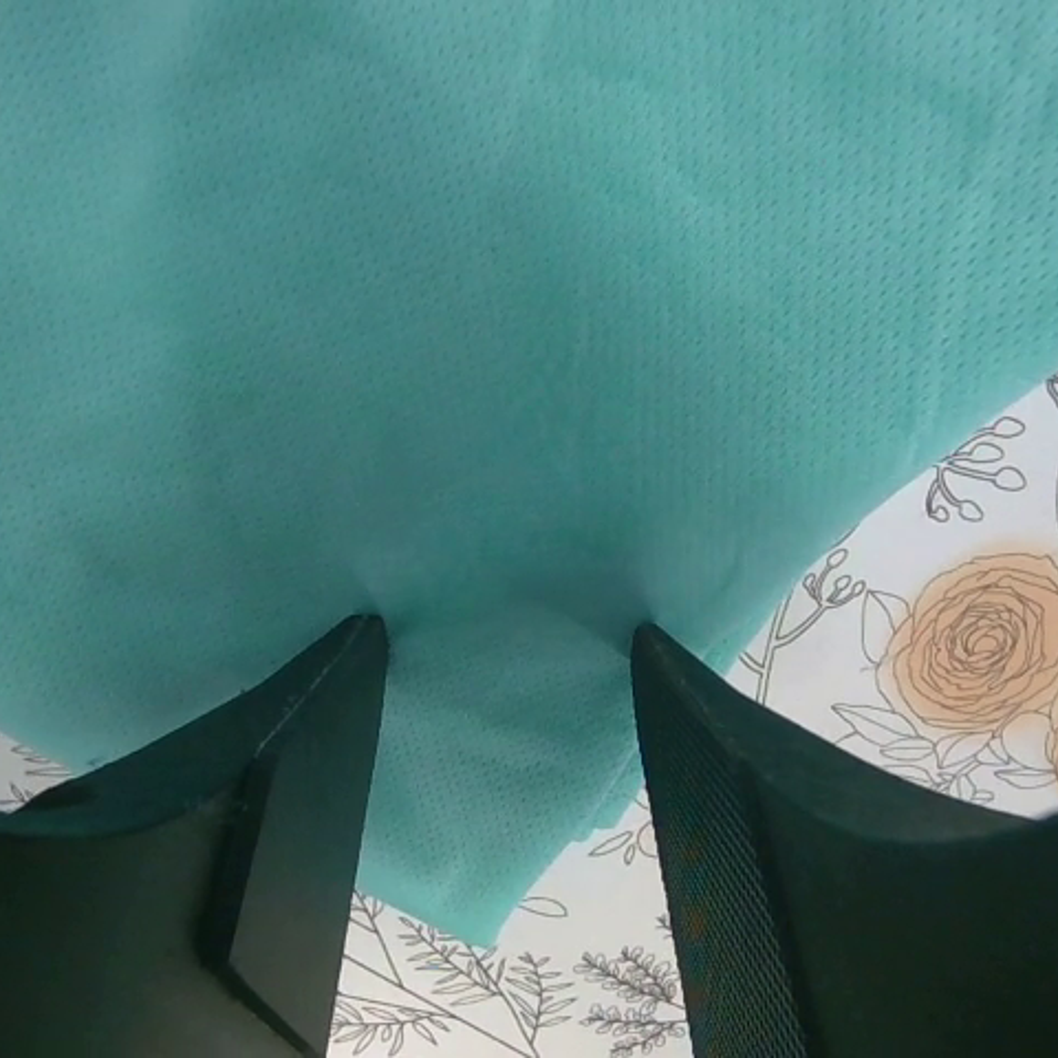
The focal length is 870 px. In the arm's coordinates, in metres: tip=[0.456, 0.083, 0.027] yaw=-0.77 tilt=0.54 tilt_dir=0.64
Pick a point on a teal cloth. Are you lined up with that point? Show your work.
Teal cloth: at (499, 325)
Where the gripper would land: (499, 627)
Error right in the picture ≈ 0.000 m
Error up in the picture ≈ 0.053 m
Picture right, in the arm's axes = (cos(yaw), sin(yaw)) = (cos(-0.77), sin(-0.77)) = (0.718, -0.696)
Picture up, in the arm's axes = (-sin(yaw), cos(yaw)) = (0.696, 0.718)
Move = error right × picture right + error up × picture up = 0.000 × (0.718, -0.696) + 0.053 × (0.696, 0.718) = (0.037, 0.038) m
New position = tip + move = (0.456, 0.083) + (0.037, 0.038) = (0.493, 0.121) m
Length of the move = √(0.037² + 0.038²) = 0.053 m
Lined up (within 0.02 m)? 0.053 ≥ 0.02, so no
